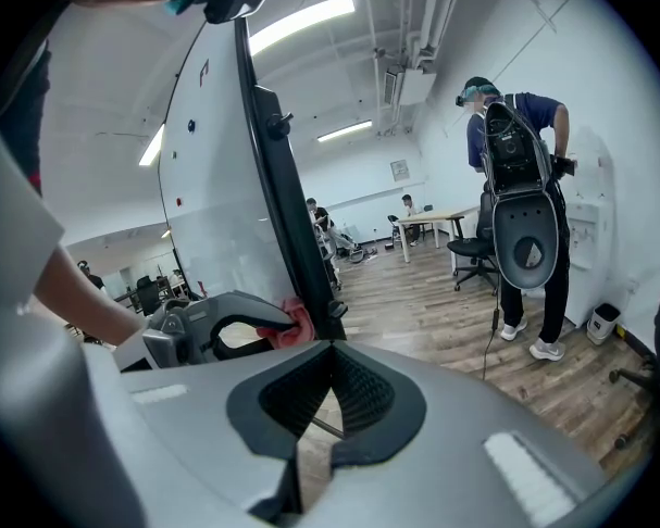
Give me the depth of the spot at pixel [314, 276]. 17.7 cm
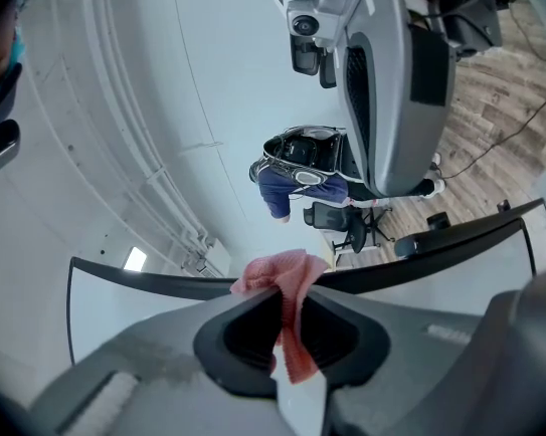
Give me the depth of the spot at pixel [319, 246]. 343.1 cm
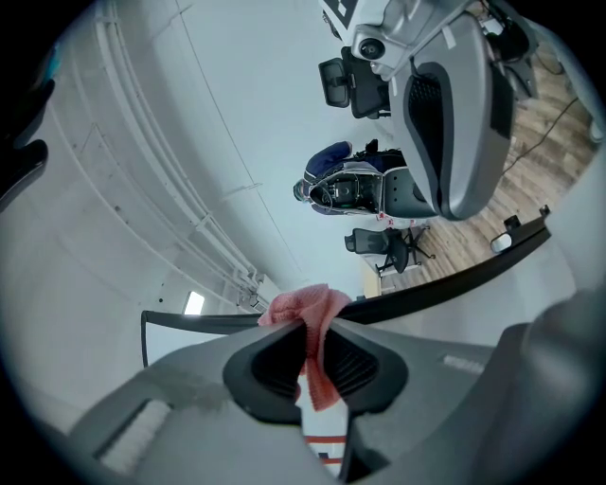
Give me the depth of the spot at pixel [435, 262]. 153.9 cm
